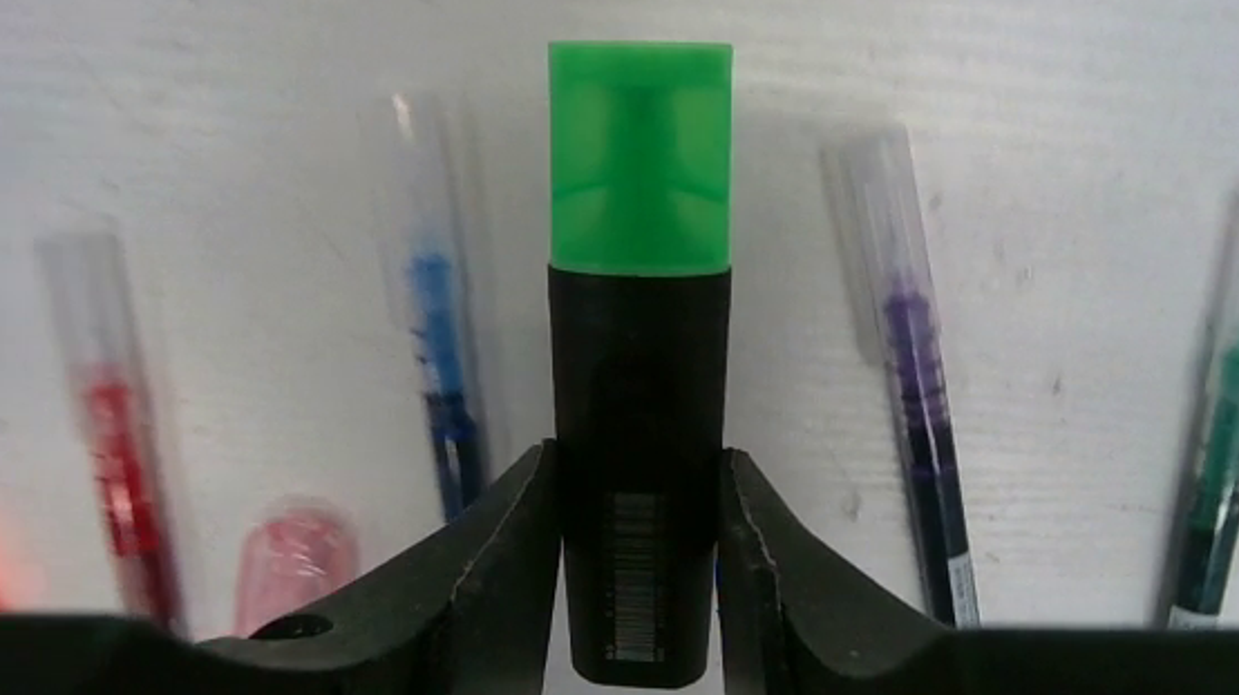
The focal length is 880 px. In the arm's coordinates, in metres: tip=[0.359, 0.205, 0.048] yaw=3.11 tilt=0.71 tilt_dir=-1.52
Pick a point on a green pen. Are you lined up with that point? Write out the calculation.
Green pen: pixel (640, 278)
Going straight down, the gripper lands at: (641, 472)
Offset right in the image ≈ 0.002 m
Offset up in the image ≈ 0.034 m
Image right, in the arm's axes = (cos(yaw), sin(yaw)) = (cos(3.11), sin(3.11)) = (-1.000, 0.032)
Image up, in the arm's axes = (-sin(yaw), cos(yaw)) = (-0.032, -1.000)
Move = offset right * image right + offset up * image up = 0.002 * (-1.000, 0.032) + 0.034 * (-0.032, -1.000) = (-0.003, -0.034) m
New position = tip + move = (0.359, 0.205) + (-0.003, -0.034) = (0.356, 0.171) m
Distance to move = sqrt((-0.003)^2 + (-0.034)^2) = 0.034 m
Lined up (within 0.02 m)? 0.034 >= 0.02, so no
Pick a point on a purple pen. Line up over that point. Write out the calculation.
Purple pen: pixel (880, 177)
Going straight down, the gripper lands at: (641, 472)
Offset right in the image ≈ 0.042 m
Offset up in the image ≈ 0.050 m
Image right, in the arm's axes = (cos(yaw), sin(yaw)) = (cos(3.11), sin(3.11)) = (-1.000, 0.032)
Image up, in the arm's axes = (-sin(yaw), cos(yaw)) = (-0.032, -1.000)
Move = offset right * image right + offset up * image up = 0.042 * (-1.000, 0.032) + 0.050 * (-0.032, -1.000) = (-0.044, -0.049) m
New position = tip + move = (0.359, 0.205) + (-0.044, -0.049) = (0.315, 0.156) m
Distance to move = sqrt((-0.044)^2 + (-0.049)^2) = 0.066 m
Lined up before the move (within 0.02 m)? 0.066 >= 0.02, so no
